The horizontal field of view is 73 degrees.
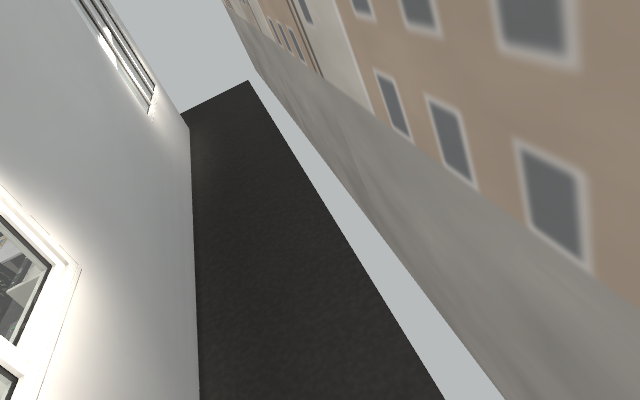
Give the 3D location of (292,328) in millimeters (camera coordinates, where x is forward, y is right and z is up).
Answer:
(2925, -187, -875)

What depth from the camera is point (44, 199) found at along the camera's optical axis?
2183 mm

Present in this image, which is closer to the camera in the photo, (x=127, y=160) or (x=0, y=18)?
(x=0, y=18)

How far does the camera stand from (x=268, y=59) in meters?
5.26

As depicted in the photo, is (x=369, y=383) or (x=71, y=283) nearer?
(x=71, y=283)

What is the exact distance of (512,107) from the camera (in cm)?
83.3

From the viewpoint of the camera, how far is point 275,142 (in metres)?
5.60

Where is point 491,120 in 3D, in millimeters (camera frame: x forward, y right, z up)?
(932, 372, 173)

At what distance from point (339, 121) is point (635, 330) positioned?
209.1cm

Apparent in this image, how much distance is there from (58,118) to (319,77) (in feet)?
5.65

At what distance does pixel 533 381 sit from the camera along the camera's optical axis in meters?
1.55

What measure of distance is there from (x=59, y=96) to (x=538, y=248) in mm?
3156

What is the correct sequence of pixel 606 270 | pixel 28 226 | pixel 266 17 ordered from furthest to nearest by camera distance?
pixel 266 17 → pixel 28 226 → pixel 606 270

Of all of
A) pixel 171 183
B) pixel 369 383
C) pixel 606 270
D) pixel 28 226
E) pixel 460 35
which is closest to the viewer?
pixel 606 270

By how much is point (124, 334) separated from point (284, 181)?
2.63 m

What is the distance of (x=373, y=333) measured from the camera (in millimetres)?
2637

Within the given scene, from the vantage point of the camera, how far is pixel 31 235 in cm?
197.6

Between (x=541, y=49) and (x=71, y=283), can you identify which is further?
(x=71, y=283)

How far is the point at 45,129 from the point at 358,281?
7.231ft

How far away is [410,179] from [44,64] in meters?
2.75

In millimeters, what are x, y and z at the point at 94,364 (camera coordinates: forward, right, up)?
(1918, -1007, -735)

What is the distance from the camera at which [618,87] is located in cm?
57.6

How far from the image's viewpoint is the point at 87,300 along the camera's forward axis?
2107 millimetres
